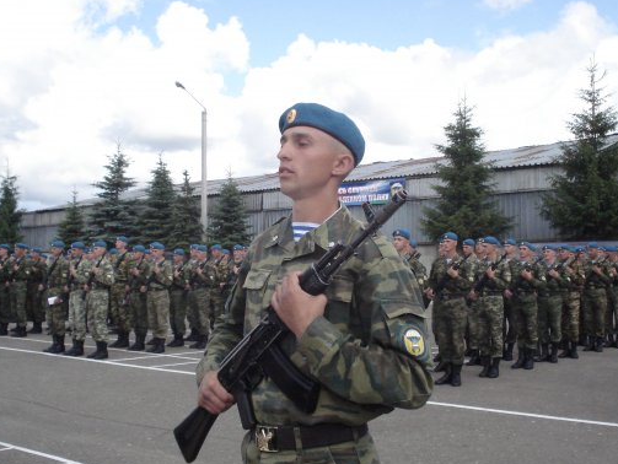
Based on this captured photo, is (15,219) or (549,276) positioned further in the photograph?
(15,219)

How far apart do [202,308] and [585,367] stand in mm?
7789

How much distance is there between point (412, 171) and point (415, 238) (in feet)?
14.9

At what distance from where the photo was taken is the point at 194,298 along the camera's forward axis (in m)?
14.8

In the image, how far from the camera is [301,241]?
2.38 metres

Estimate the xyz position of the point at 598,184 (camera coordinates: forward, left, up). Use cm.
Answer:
(2411, -1046, 171)

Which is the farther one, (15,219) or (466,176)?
(15,219)

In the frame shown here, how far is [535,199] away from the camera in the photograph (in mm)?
26916

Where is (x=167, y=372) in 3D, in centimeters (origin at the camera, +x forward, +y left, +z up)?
(1070, 224, -223)

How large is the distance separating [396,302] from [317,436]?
51 cm

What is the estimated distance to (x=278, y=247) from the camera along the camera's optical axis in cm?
252

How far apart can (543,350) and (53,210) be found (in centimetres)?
3329

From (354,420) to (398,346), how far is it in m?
0.31

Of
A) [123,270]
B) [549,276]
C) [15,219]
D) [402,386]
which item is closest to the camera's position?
[402,386]

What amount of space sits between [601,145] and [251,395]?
85.5ft

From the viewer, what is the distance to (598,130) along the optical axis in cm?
2560

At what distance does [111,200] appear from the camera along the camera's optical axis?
3059 cm

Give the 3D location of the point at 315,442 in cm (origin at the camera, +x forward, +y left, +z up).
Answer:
(220, -2, -69)

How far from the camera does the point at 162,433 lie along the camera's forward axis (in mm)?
6704

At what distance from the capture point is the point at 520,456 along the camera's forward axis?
5871 mm

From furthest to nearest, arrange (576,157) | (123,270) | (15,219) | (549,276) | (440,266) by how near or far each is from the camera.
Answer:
(15,219)
(576,157)
(123,270)
(549,276)
(440,266)

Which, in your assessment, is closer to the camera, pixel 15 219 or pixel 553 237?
pixel 553 237

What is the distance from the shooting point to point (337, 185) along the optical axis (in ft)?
8.50
